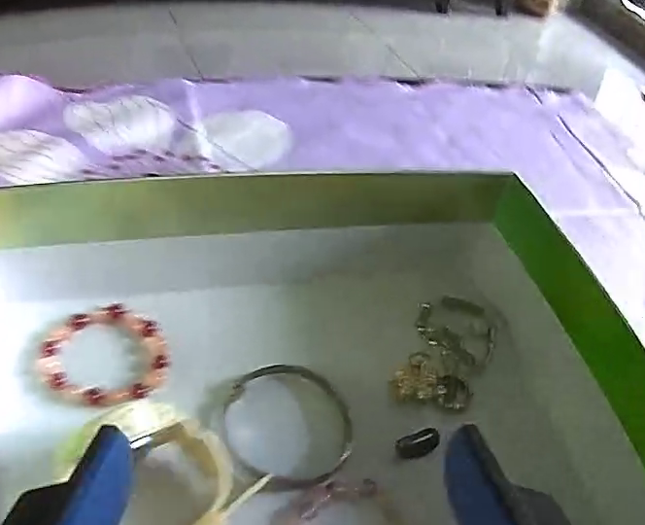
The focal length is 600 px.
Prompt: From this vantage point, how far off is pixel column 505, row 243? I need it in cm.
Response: Roughly 31.9 cm

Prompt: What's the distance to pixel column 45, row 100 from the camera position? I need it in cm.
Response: Roughly 39.9 cm

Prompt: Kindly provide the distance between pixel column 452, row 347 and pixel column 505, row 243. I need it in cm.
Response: Roughly 6.6 cm

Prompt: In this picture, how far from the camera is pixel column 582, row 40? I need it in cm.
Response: Roughly 233.5 cm

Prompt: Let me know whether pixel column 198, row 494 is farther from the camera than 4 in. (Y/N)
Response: Y

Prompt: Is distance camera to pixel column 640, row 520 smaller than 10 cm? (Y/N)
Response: N

